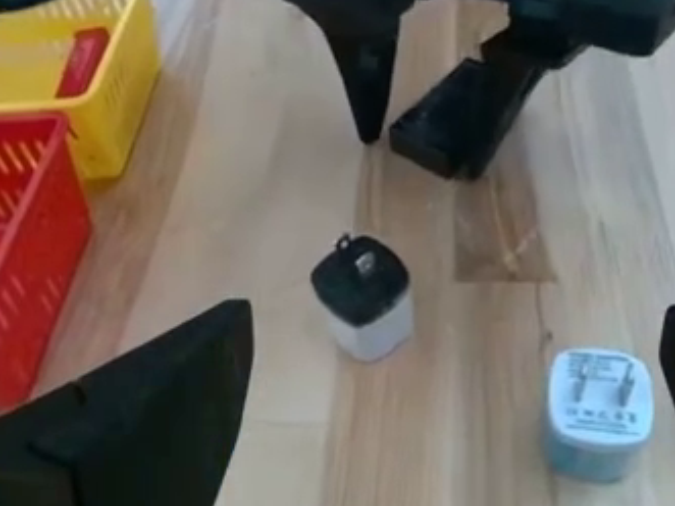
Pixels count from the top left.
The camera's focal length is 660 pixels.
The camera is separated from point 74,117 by 282 mm.
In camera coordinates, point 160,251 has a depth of 299 mm.
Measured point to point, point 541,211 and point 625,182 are 40 mm apart.
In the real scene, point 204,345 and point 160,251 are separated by 218 mm, point to point.
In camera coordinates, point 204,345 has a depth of 90 mm.
